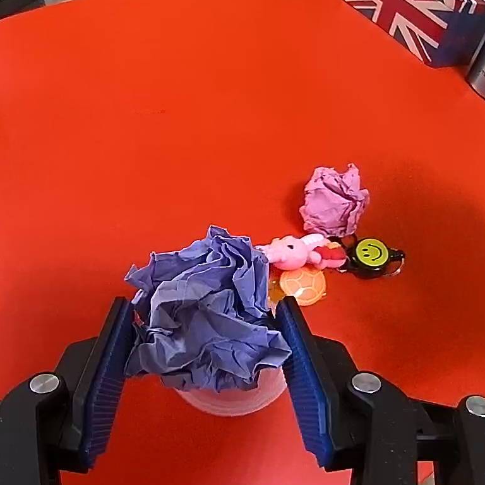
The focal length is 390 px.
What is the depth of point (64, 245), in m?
0.213
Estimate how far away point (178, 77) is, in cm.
30.7
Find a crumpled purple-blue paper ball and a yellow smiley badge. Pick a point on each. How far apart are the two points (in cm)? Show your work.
Crumpled purple-blue paper ball: pixel (208, 323), depth ≈ 10.1 cm
Yellow smiley badge: pixel (372, 254), depth ≈ 20.9 cm
Difference in the image plane ≈ 9.5 cm
Depth difference = 20.9 − 10.1 = 10.8 cm
Straight-line distance = √(difference in the image plane² + depth difference²) = √(9.5² + 10.8²) = 14.4 cm
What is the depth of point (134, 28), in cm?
35.4
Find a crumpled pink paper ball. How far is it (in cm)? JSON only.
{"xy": [334, 200], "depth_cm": 20.5}
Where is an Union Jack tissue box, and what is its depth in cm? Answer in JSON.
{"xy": [416, 1], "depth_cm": 34.1}
